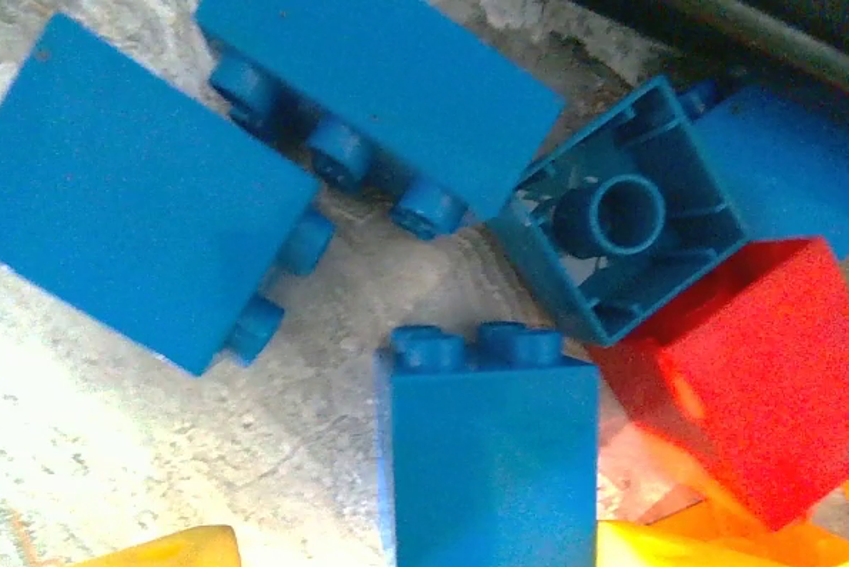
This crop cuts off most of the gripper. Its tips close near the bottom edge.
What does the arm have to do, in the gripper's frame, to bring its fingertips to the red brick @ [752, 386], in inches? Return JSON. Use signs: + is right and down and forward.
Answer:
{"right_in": 2.2, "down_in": -1.1, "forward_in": 0.4}
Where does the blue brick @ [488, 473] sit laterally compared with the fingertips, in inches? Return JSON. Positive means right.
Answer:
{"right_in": 0.5}
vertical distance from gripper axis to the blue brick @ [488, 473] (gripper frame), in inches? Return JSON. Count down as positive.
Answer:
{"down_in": -0.7}
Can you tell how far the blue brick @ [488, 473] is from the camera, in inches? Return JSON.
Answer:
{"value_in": 3.4}
